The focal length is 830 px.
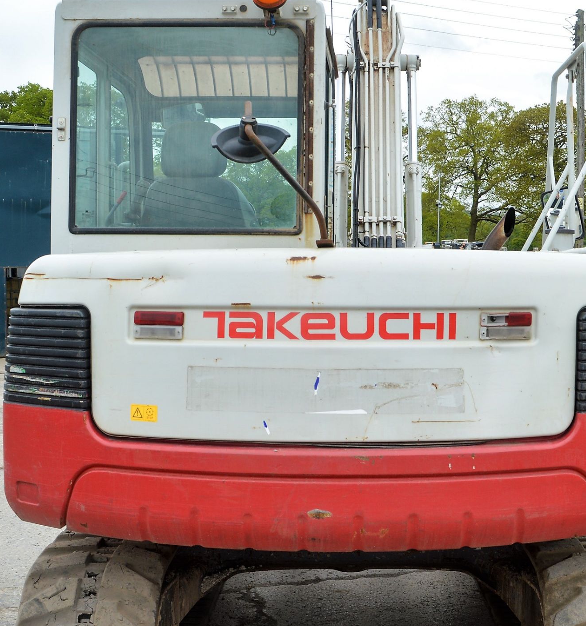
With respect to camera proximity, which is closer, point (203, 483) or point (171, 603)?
point (203, 483)

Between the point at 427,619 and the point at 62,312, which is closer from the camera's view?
the point at 62,312

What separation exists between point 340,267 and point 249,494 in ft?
2.34

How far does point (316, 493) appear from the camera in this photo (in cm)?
239

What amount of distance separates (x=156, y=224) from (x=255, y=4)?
2.83 ft

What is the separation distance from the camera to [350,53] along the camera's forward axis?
13.6 feet

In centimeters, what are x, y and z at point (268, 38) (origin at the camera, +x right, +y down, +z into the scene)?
(-9, -102, 313)

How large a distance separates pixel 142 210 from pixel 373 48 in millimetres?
1645

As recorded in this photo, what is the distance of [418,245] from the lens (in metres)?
3.94

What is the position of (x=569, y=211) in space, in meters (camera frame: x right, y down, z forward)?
(1.24, -0.46, 3.68)

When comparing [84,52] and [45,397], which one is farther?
[84,52]

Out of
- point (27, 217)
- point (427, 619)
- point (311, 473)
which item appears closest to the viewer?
point (311, 473)

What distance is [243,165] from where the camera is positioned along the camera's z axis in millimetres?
3055

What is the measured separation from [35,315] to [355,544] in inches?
47.4

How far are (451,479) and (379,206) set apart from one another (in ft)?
5.81

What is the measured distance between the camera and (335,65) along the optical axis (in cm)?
365

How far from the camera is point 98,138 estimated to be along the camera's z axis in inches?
126

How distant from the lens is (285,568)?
314cm

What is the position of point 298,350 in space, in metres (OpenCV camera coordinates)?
(0.02, 0.11, 2.43)

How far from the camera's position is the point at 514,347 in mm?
2424

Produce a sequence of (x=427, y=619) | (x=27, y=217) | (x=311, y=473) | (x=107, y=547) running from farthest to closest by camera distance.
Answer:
(x=27, y=217), (x=427, y=619), (x=107, y=547), (x=311, y=473)

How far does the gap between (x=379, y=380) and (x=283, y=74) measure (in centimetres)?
134

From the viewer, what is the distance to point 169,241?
309 centimetres
